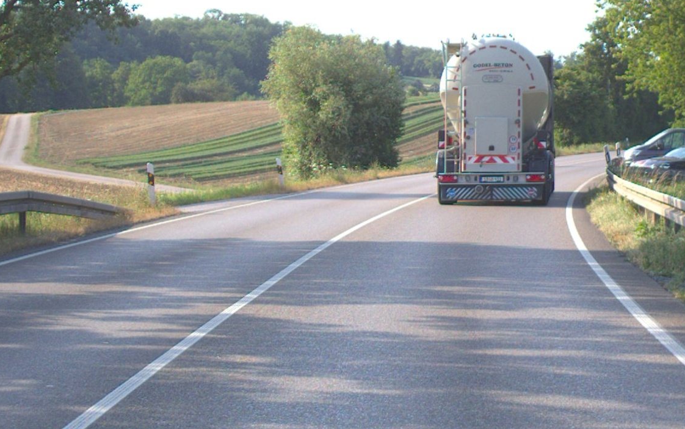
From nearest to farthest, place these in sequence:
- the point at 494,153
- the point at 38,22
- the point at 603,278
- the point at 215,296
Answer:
the point at 215,296
the point at 603,278
the point at 494,153
the point at 38,22

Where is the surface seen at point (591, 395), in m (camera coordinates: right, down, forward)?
(1.44, 1.04, 12.10)

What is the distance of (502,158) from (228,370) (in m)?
32.9

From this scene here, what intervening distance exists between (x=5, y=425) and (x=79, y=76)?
163 feet

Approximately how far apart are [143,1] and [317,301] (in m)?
42.1

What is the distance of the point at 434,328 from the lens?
645 inches

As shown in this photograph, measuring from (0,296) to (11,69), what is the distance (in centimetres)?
4504

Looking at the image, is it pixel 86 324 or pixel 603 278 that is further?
pixel 603 278

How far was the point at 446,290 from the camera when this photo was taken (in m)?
20.3

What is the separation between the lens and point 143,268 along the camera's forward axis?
24.0 m

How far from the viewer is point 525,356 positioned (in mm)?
14351

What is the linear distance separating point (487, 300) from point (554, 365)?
5131mm

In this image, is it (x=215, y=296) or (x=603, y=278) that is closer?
(x=215, y=296)

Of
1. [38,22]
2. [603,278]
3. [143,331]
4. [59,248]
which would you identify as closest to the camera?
[143,331]

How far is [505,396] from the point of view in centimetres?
1216

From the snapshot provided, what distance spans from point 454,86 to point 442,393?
115 feet

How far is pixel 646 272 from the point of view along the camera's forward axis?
23069 millimetres

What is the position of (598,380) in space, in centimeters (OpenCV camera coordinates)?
(161, 104, 1314)

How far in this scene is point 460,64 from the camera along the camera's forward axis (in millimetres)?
46543

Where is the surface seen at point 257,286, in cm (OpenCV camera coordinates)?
(-84, 70, 2079)

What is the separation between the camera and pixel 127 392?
40.7 feet

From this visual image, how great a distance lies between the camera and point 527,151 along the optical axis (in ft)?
151

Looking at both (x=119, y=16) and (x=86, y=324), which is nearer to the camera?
(x=86, y=324)
